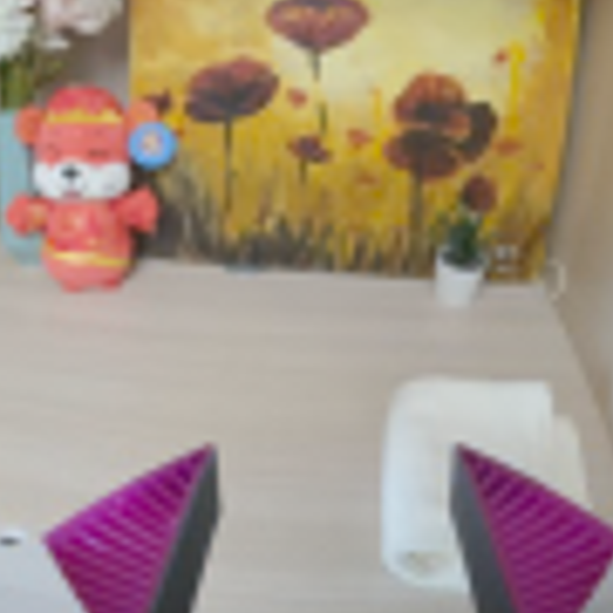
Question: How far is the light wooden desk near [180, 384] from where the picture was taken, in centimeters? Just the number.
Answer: 55.7

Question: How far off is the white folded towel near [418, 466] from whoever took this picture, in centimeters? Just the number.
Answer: 44.5

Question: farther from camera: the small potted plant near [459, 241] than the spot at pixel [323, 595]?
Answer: yes

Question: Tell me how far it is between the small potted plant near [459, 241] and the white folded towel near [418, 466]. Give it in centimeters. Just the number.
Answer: 28.8

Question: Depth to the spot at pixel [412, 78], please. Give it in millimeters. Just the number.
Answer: 588

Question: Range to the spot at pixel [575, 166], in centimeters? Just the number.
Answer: 61.1

